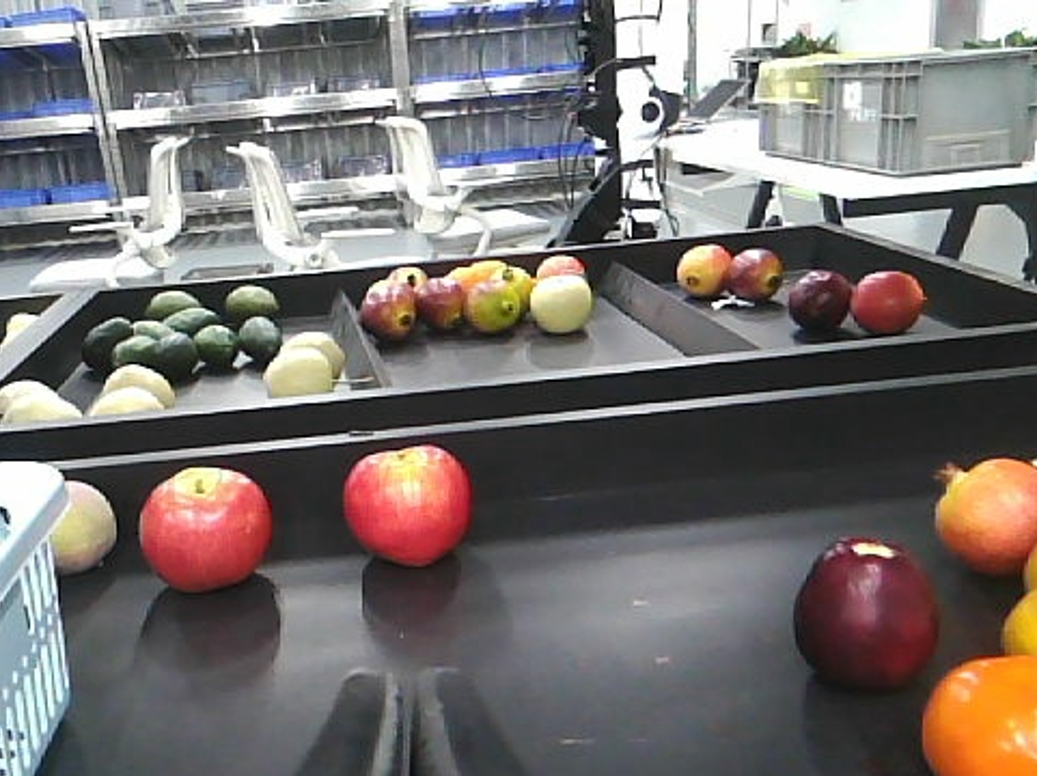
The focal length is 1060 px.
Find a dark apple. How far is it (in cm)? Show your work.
Location: (867, 615)
Edges: (866, 537), (866, 688)
Apparent span = 688 - 537 = 151 px
Actual span ≈ 8.4 cm
Distance = focal length * actual span / apparent span = 1060 * 8.4 / 151 = 59.0 cm
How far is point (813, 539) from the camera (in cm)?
80.4
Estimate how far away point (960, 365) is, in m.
1.025
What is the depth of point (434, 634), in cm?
71.8
